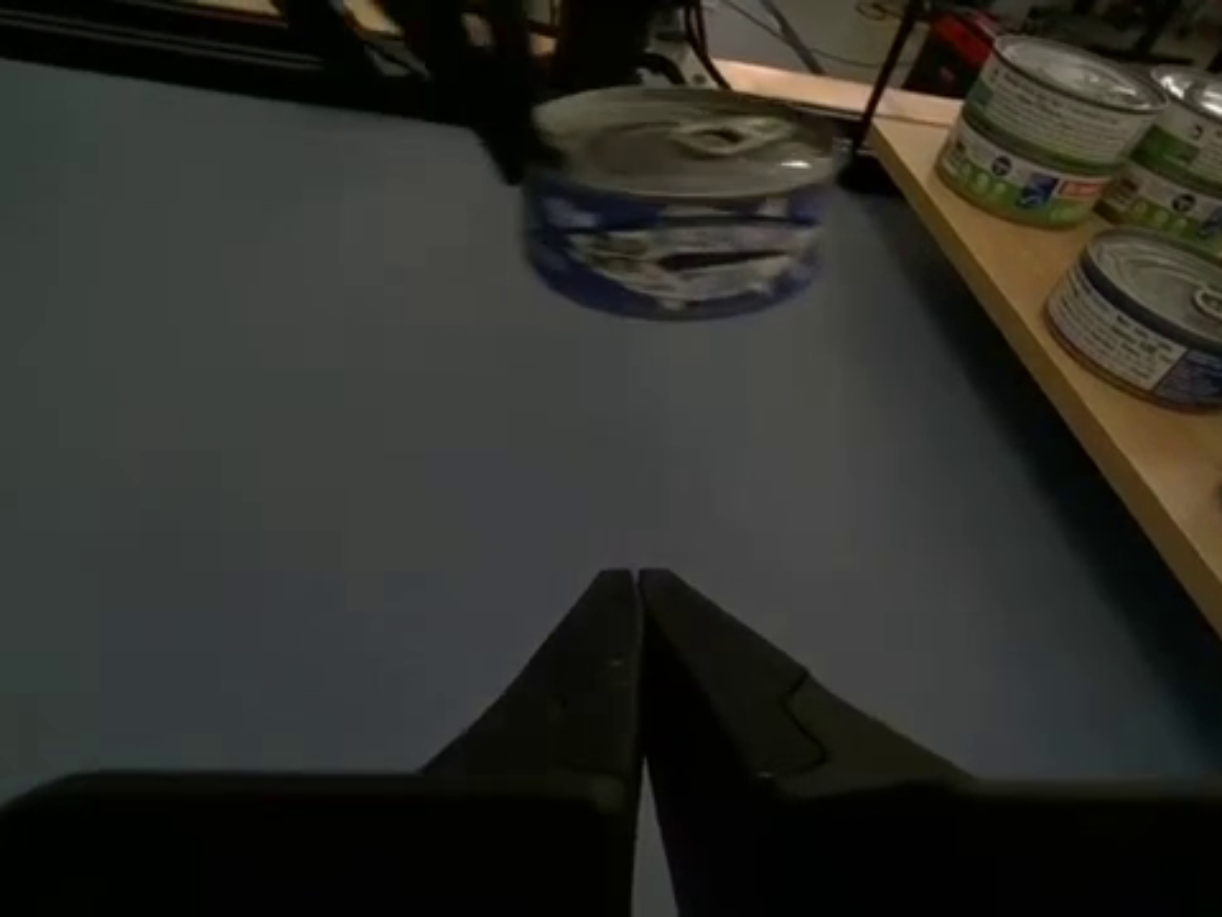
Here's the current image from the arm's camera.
Query: Would the blue-labelled tin at <675, 207> make it through a 5 cm-wide passage?
Result: no
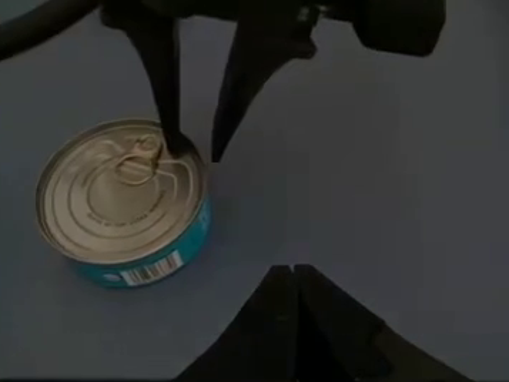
Query: Would the tin at <121, 200> make it through a 3.6 cm-wide passage?
Result: no
